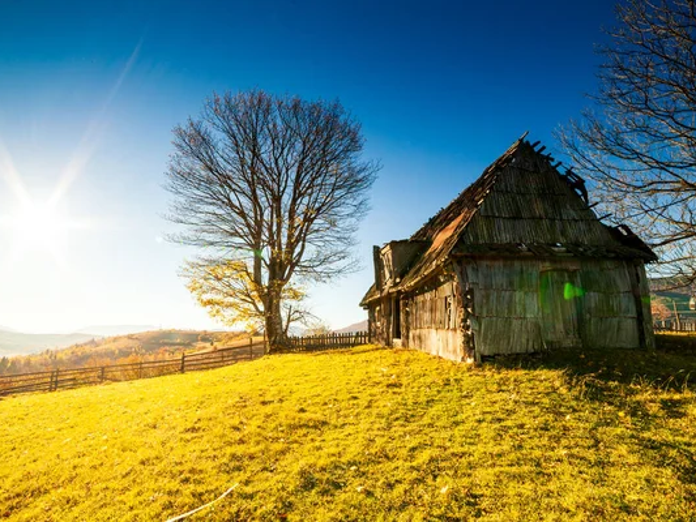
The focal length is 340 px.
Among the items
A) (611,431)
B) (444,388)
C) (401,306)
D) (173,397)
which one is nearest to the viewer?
(611,431)

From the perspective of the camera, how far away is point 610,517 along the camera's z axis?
3825mm

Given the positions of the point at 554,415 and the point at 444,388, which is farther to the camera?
the point at 444,388

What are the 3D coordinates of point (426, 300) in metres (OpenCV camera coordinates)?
(3.09, 1.60, 13.89)

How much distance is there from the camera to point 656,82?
7734mm

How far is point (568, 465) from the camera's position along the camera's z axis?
490 centimetres

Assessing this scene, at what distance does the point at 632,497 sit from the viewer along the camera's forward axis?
413 cm

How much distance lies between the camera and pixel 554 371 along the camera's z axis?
9113 mm

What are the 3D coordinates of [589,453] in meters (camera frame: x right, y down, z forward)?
(3.50, 2.81, 5.18)

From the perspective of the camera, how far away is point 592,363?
978 cm

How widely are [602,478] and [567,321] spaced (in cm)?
823

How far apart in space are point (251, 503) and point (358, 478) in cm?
150

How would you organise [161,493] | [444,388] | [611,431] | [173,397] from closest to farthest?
[161,493] → [611,431] → [444,388] → [173,397]

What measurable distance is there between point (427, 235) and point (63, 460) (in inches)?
609

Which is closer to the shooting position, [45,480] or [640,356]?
[45,480]

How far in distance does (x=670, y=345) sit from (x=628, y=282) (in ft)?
10.5

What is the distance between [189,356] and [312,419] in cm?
2275

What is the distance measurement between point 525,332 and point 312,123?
633 inches

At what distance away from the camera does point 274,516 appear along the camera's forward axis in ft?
13.8

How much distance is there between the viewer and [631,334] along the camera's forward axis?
40.2ft

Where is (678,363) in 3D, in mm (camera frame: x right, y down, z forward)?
(8987, 2803, 9839)

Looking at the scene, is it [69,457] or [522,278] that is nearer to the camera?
[69,457]

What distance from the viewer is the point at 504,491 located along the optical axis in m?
4.38
